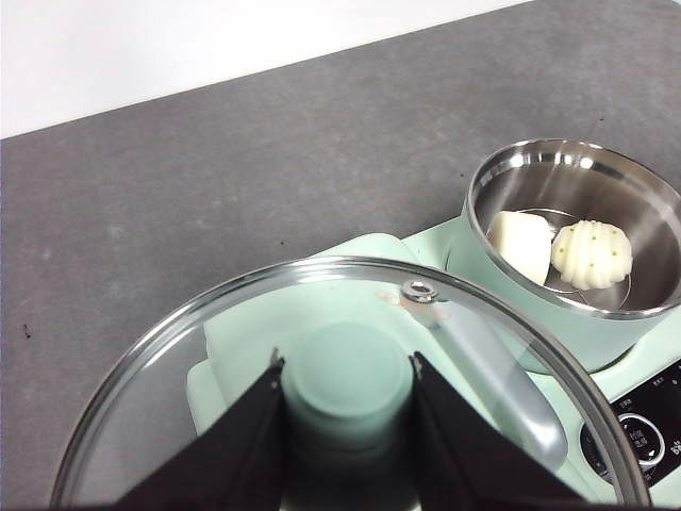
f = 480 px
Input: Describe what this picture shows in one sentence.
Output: A gripper is at the knob of a clear glass lid above a mint-green appliance on a dark grey surface, with a metal-lined pot holding two pale food-like items to the right.
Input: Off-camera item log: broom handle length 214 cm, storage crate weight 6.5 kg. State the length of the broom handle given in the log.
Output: The broom handle is 214 cm long.
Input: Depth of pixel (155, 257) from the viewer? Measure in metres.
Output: 0.463
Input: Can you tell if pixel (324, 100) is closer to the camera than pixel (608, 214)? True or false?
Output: False
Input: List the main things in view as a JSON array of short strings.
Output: ["glass lid with green knob", "black gripper fingers", "mint-green pot with metal interior", "smooth cream block", "pale ridged item with small dots", "mint-green appliance", "black control panel with dial", "dark grey surface"]
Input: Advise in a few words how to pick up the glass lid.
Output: Grip its central knob and lift straight up.
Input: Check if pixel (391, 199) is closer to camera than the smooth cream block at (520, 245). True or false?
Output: False
